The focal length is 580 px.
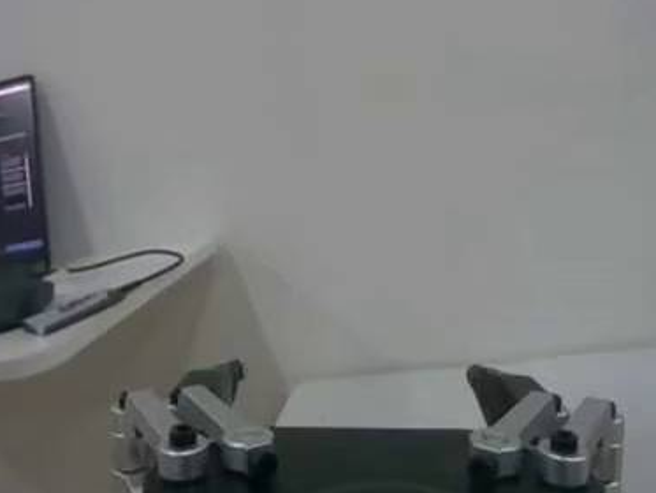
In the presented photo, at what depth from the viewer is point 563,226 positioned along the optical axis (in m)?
0.657

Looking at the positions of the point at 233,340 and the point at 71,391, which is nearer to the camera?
the point at 233,340

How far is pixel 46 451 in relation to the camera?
89.6 cm

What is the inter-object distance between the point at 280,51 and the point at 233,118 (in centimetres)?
10.0

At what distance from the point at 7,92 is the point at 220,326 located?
415 mm

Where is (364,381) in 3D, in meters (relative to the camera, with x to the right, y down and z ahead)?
(0.046, 0.166, 0.719)

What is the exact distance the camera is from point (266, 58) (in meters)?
0.689

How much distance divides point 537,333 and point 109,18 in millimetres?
654

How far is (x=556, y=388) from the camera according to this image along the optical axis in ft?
2.013

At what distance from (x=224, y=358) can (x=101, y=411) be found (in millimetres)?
222

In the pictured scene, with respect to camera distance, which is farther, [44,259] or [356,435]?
[44,259]

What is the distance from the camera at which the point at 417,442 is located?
0.169 metres

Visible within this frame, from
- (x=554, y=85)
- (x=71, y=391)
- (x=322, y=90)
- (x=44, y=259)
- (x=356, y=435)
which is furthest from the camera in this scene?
(x=71, y=391)

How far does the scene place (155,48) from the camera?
71.7 centimetres

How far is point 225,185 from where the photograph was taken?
0.735m

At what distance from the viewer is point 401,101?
0.666 m

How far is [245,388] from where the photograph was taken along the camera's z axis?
2.606 ft

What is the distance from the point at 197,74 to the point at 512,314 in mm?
481

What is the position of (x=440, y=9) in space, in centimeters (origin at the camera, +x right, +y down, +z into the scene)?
(12.6, -26.4, 63.6)

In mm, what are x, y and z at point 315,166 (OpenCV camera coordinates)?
(-15, -98, 705)

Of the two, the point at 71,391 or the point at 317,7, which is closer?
the point at 317,7

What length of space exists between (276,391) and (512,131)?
0.448m

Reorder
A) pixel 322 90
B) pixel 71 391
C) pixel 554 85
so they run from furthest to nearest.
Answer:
1. pixel 71 391
2. pixel 322 90
3. pixel 554 85
